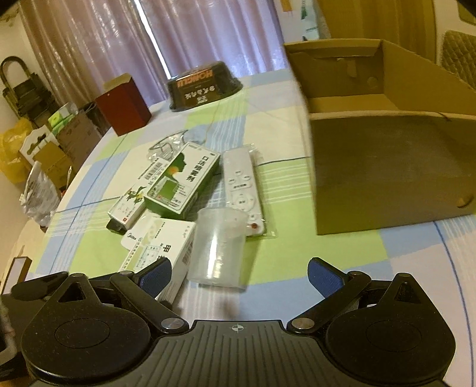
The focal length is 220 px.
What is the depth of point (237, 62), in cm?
125.2
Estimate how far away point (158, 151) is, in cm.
35.2
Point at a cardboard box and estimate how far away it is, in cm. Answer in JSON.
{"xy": [390, 147], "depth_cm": 12.3}
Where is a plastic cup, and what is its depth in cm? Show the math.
Pixel: (220, 229)
Opposite edges: (216, 285), (222, 207)
Span in pixels = √((222 - 216)² + (285 - 207)²) = 78 px
True span ≈ 7.7 cm
Depth = focal length · true span / span in pixels = 220 · 7.7 / 78 = 21.7 cm
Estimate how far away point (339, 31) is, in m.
0.46
